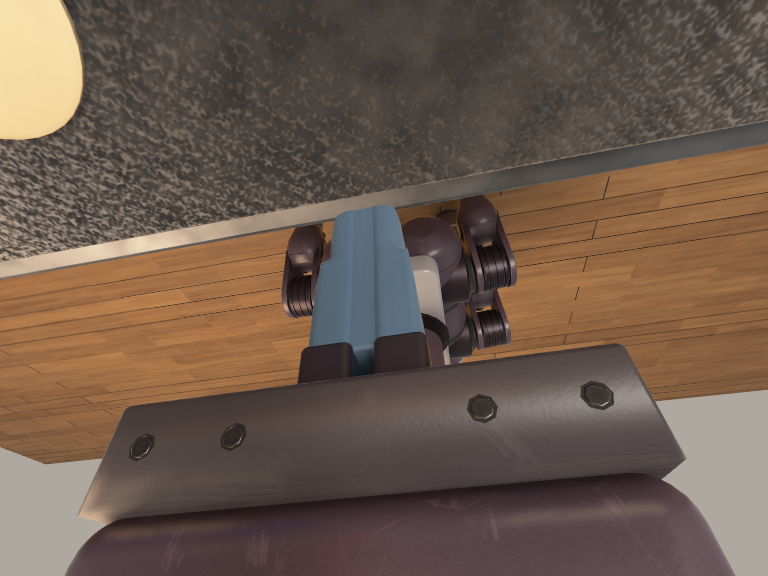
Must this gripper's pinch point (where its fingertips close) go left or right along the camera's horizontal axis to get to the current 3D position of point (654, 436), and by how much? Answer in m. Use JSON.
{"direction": "right", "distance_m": 0.041}

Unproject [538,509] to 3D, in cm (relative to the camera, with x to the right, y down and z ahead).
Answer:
(2.1, 3.0, 5.0)

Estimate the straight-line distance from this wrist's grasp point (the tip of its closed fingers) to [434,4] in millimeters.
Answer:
196

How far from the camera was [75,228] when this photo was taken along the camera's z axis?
1.157 ft

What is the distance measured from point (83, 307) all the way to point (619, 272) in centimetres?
228.8

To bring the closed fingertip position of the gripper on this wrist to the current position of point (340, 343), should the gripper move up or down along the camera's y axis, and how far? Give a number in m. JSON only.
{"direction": "down", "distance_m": 0.025}

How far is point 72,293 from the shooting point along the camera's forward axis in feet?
5.136

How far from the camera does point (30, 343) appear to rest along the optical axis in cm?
181.7

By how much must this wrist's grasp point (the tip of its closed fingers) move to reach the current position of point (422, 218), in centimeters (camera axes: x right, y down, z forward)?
(8.1, -12.8, 63.0)

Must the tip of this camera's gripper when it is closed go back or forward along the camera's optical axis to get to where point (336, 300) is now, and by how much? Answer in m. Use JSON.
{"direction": "back", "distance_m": 0.039}

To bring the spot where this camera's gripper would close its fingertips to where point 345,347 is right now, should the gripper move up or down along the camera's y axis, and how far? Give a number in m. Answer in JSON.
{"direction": "down", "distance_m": 0.026}

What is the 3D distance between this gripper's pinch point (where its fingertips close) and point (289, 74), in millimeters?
198

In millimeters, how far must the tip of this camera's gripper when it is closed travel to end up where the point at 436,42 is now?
194

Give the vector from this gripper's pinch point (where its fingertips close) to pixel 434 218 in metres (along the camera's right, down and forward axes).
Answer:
(0.106, -0.130, 0.638)

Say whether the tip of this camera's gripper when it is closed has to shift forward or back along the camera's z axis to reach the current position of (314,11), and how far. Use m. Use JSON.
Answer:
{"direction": "forward", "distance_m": 0.104}

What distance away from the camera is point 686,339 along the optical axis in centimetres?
193.2

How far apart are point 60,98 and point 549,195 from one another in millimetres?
1289

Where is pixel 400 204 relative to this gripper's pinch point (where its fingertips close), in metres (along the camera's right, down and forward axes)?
(0.018, -0.066, 0.222)

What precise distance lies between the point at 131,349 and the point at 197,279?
0.704 m

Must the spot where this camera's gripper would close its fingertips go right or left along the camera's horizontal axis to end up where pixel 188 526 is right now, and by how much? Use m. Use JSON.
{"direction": "left", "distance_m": 0.027}
